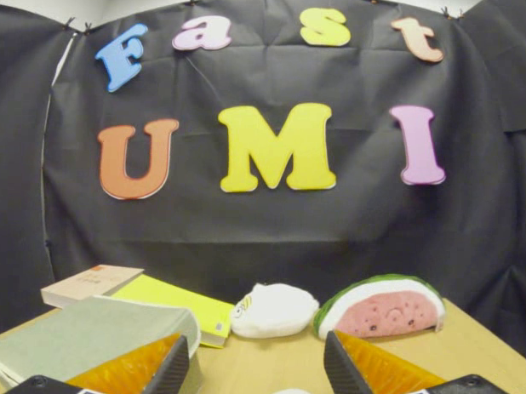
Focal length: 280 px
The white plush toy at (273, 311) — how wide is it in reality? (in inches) 7.1 in
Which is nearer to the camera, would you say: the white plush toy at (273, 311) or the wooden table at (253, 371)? The wooden table sits closer.
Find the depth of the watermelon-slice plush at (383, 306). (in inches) Looks like 19.1 in.
